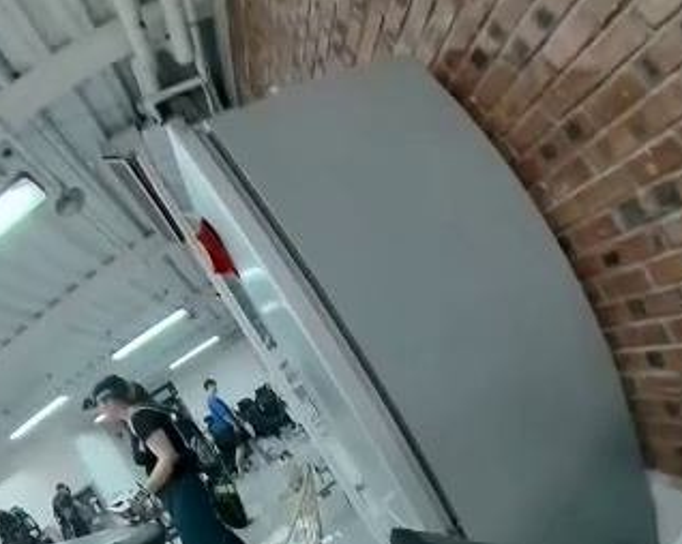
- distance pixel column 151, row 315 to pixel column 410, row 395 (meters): 3.91
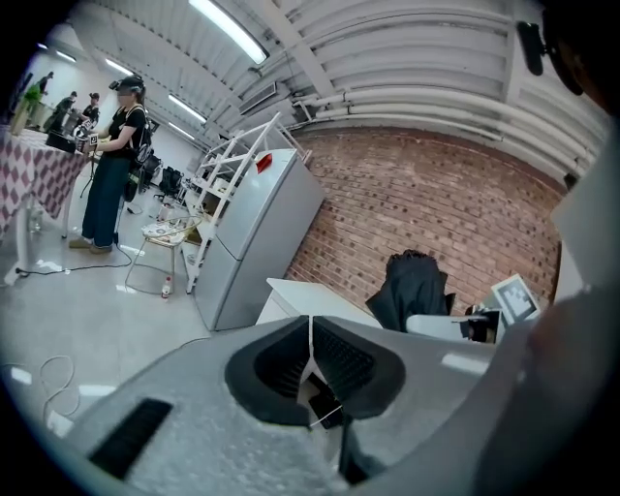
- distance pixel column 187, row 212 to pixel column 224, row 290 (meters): 2.13
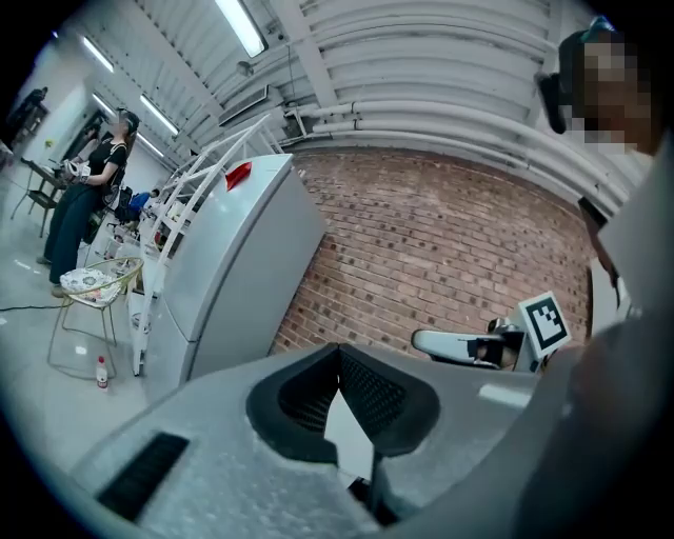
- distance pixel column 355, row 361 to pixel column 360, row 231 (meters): 1.06
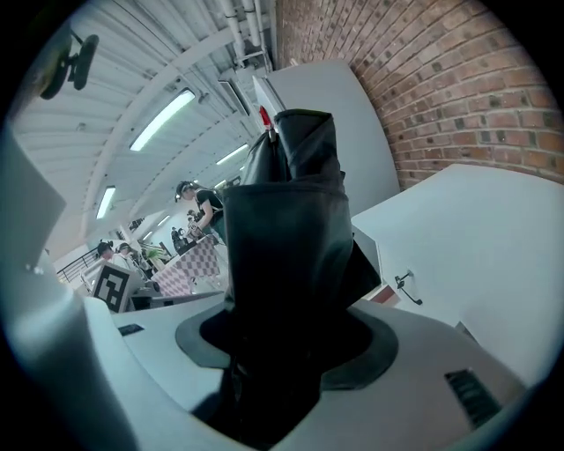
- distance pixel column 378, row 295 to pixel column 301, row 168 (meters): 0.64
